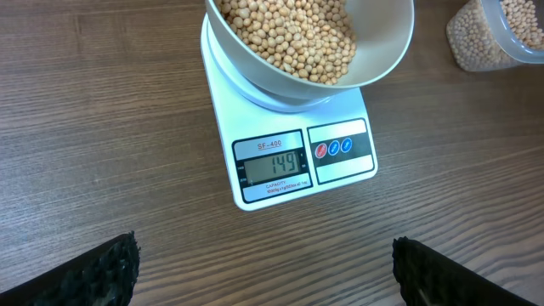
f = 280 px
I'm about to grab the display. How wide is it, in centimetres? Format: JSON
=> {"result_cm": 2.0}
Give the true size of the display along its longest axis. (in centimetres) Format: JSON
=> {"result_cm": 4.9}
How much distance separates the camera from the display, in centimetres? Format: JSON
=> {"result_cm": 24.6}
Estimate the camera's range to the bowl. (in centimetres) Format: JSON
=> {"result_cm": 23.9}
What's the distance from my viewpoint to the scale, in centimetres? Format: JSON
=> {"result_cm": 25.7}
